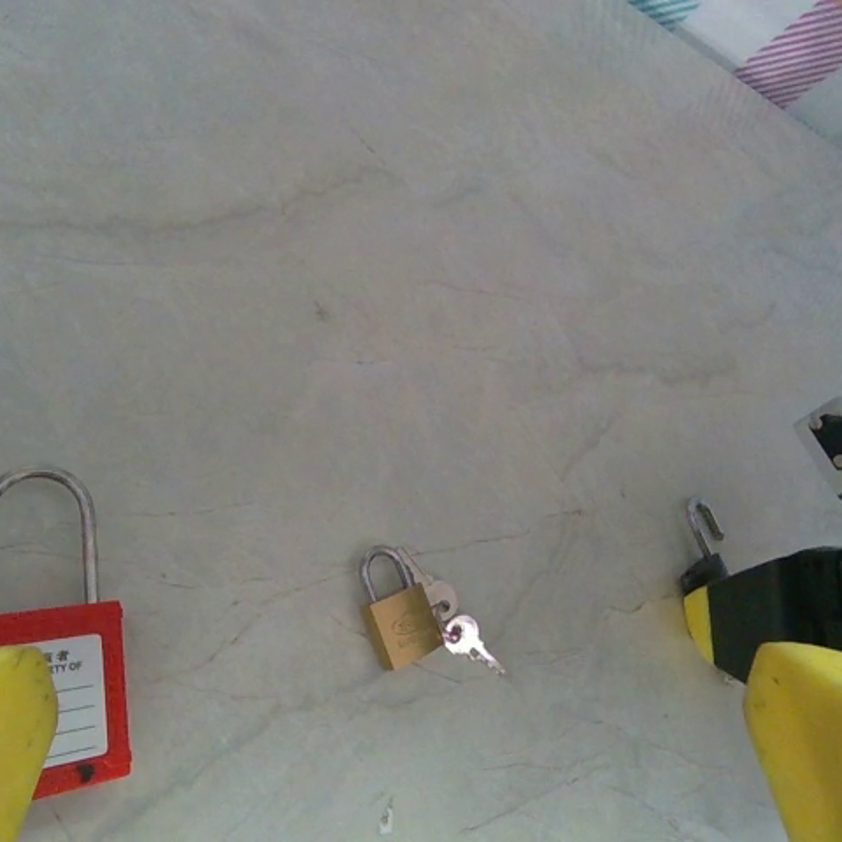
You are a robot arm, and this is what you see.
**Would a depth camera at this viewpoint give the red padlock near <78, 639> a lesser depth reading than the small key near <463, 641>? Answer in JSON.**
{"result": "yes"}

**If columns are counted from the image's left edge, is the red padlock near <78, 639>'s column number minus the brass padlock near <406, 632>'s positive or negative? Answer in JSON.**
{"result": "negative"}

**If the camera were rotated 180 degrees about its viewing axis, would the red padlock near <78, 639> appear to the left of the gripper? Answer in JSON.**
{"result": "no"}

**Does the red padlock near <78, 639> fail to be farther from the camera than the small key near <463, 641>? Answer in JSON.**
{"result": "yes"}

